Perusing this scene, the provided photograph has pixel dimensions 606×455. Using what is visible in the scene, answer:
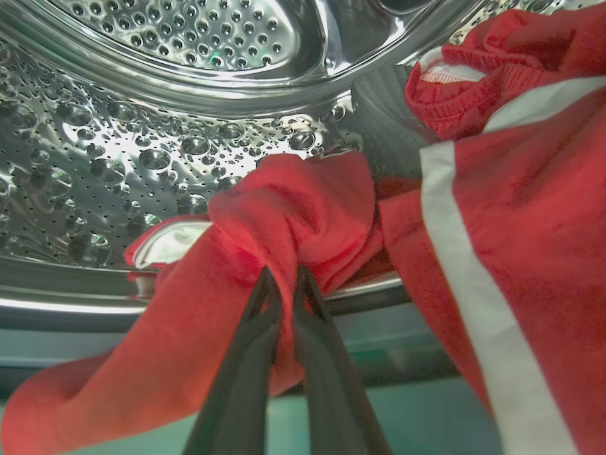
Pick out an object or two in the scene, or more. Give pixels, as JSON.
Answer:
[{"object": "red clothes", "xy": [293, 202]}]

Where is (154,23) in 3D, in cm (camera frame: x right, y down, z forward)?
(-13.3, -18.3, 27.3)

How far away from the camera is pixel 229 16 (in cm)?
27.5

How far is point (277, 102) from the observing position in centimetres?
31.9

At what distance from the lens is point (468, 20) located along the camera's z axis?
0.254 meters

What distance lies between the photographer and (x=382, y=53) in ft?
0.963

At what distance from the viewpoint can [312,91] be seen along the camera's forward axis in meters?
0.315

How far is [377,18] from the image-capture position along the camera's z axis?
27.8cm

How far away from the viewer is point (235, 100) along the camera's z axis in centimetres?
31.8

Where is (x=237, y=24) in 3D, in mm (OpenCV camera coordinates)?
(-59, -183, 280)

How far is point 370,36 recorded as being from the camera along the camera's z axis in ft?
0.947
